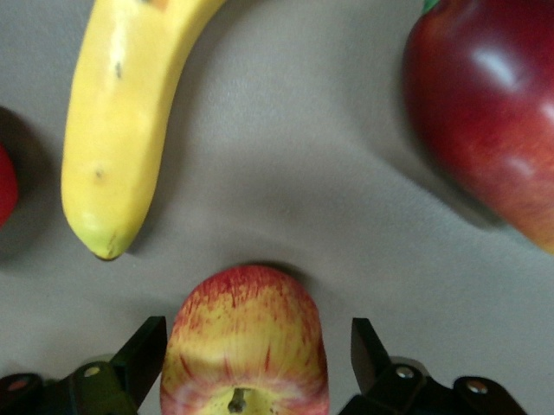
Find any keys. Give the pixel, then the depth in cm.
keys not found
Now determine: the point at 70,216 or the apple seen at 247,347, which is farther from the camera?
the point at 70,216
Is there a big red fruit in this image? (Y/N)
Y
